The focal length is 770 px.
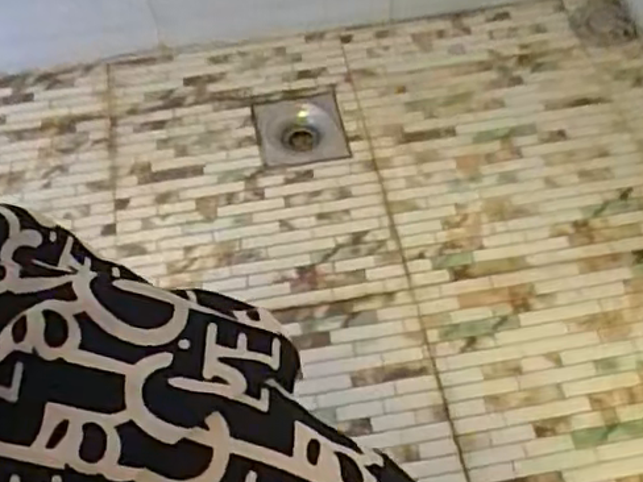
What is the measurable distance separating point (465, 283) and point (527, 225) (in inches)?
4.13

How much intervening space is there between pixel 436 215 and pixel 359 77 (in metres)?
0.227

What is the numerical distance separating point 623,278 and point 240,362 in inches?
25.42

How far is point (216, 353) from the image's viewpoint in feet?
0.813

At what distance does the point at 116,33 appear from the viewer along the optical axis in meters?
0.979

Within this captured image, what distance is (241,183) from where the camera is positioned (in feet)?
2.883

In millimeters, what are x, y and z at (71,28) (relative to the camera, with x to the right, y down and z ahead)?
(-313, -266, 949)

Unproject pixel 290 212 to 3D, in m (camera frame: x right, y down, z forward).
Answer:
(-0.035, -0.032, 0.853)

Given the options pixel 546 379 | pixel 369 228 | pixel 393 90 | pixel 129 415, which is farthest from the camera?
pixel 393 90

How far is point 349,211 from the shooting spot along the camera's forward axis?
85.0 cm

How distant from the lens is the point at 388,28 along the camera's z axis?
996mm

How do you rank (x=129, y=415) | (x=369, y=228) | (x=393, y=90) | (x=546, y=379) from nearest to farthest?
(x=129, y=415) < (x=546, y=379) < (x=369, y=228) < (x=393, y=90)

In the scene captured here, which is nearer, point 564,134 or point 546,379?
point 546,379

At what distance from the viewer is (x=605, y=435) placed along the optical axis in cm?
71.6

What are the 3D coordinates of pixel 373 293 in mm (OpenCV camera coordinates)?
(53, 53, 792)

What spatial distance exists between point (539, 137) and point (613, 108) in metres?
0.105

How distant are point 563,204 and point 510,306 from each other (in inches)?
5.82

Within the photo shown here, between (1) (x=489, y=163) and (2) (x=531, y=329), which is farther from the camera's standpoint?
(1) (x=489, y=163)

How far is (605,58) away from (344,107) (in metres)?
0.342

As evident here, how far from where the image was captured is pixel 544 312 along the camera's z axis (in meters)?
0.783

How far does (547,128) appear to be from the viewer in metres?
0.918

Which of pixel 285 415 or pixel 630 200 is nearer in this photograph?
pixel 285 415

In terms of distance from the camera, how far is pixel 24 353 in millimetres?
238
